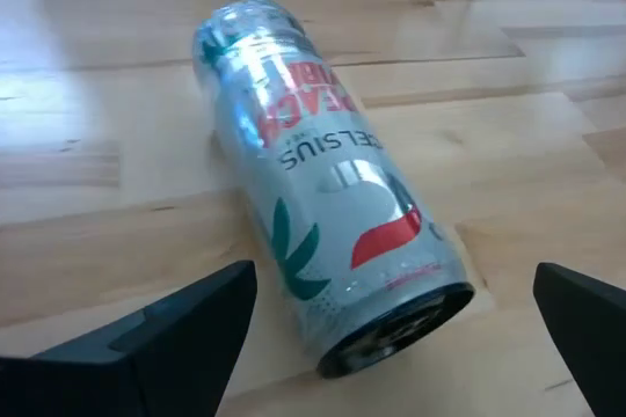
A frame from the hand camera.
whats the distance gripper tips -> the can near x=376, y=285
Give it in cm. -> 0.9
